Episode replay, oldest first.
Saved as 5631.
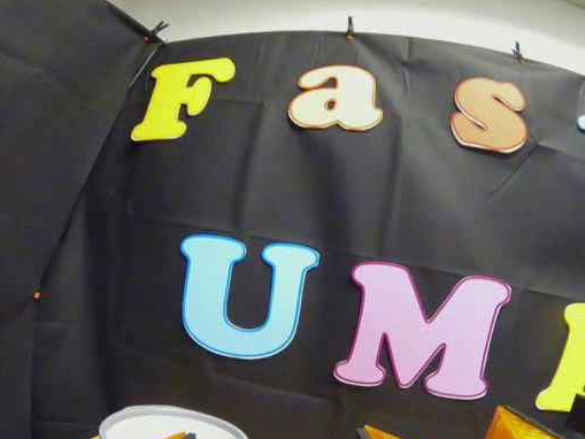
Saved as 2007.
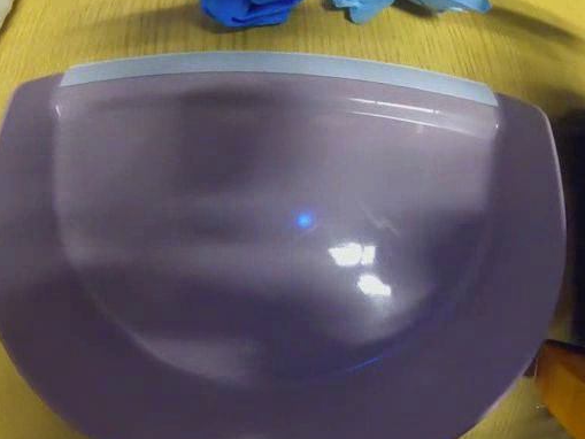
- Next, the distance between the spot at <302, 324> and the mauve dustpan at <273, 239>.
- 4.0 centimeters.
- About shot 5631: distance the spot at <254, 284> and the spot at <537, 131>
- 76.8 centimeters.
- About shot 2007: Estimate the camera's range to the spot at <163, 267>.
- 14.3 centimeters.
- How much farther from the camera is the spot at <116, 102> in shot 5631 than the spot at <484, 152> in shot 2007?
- 76.5 centimeters.
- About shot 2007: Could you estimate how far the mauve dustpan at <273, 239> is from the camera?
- 14.6 centimeters.
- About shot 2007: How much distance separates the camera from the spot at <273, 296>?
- 14.3 centimeters.
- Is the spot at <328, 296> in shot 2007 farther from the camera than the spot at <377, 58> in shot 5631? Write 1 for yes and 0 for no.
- 0
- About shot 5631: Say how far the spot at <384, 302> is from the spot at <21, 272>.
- 78.4 centimeters.
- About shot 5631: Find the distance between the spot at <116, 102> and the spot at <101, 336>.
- 71.4 centimeters.
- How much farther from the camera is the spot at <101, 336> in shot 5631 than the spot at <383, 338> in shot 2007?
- 65.5 centimeters.
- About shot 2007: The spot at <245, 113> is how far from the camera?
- 14.9 centimeters.
